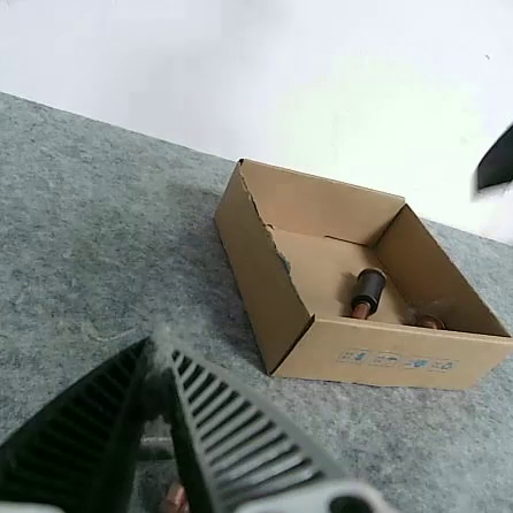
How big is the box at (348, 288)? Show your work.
True size ≈ 18.1 cm
Edges: (227, 258), (504, 327)
Size in pixels = √((504 - 227)² + (327 - 258)²) = 285 px
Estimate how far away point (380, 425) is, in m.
0.29
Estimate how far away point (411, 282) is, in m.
0.40
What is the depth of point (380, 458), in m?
0.27
